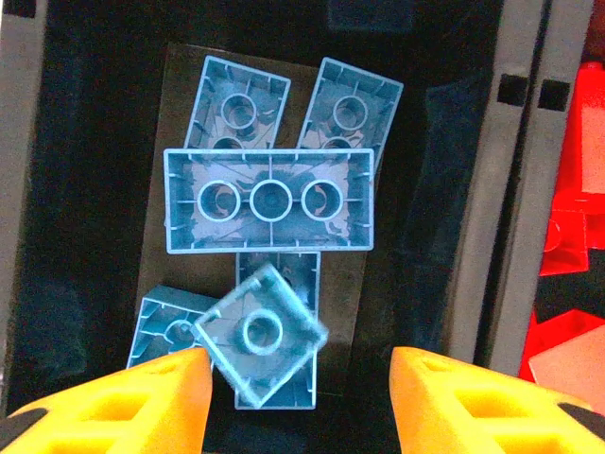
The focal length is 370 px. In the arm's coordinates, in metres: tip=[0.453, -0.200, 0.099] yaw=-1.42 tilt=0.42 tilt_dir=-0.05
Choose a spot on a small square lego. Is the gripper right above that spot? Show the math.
Small square lego: pixel (262, 331)
Where the gripper would land: (289, 323)
Offset right in the picture ≈ -0.010 m
Offset up in the picture ≈ -0.004 m
Picture right, in the arm's axes = (cos(yaw), sin(yaw)) = (cos(-1.42), sin(-1.42)) = (0.150, -0.989)
Picture up, in the arm's axes = (-sin(yaw), cos(yaw)) = (0.989, 0.150)
Move = offset right × picture right + offset up × picture up = -0.010 × (0.150, -0.989) + (-0.004) × (0.989, 0.150) = (-0.005, 0.009) m
New position = tip + move = (0.453, -0.200) + (-0.005, 0.009) = (0.448, -0.191) m
Distance to move = √((-0.005)² + 0.009²) = 0.010 m
Lined up (within 0.02 m)? 0.010 < 0.02, so yes
